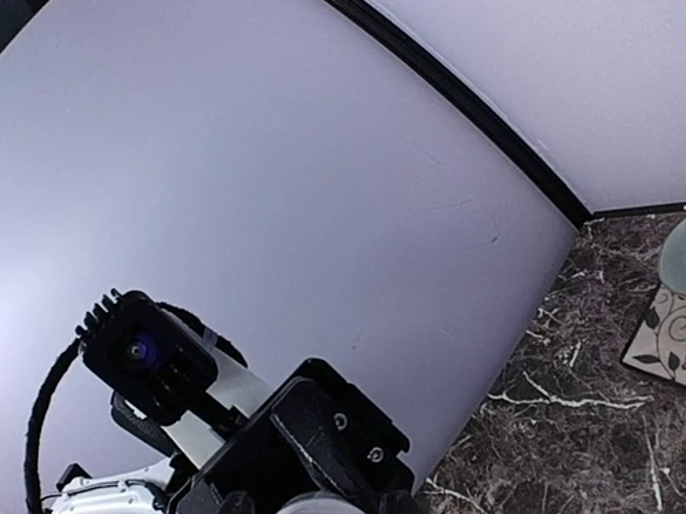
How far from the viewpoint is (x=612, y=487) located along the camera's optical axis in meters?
0.40

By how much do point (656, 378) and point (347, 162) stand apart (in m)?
0.51

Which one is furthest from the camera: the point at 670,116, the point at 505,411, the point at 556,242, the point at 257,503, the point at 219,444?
the point at 556,242

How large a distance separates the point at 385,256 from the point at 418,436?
29.4 cm

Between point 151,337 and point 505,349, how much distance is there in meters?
0.70

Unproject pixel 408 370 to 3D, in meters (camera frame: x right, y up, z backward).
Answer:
(0.103, -0.175, -0.711)

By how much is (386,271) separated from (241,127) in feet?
0.99

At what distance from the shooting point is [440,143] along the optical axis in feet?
2.42

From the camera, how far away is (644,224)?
0.61 m

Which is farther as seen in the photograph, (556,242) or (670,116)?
(556,242)

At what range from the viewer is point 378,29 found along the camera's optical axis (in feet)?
2.27

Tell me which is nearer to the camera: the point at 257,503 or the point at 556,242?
the point at 257,503

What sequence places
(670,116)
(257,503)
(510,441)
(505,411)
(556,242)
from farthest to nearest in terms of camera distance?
(556,242) > (505,411) > (510,441) > (670,116) > (257,503)

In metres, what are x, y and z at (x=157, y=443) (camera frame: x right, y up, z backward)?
(-0.116, -0.117, -0.264)

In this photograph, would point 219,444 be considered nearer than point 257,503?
No

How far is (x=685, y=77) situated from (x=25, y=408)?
3.189ft

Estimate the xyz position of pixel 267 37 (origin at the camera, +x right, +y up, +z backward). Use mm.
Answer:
(-113, 338, -666)

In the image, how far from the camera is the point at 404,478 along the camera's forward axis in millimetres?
176

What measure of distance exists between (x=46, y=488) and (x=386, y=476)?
2.128ft

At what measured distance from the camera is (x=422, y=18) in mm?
651

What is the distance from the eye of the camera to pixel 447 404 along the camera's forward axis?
0.73 meters

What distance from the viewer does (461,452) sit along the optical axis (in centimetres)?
64.4

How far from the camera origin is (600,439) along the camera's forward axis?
45.5 cm
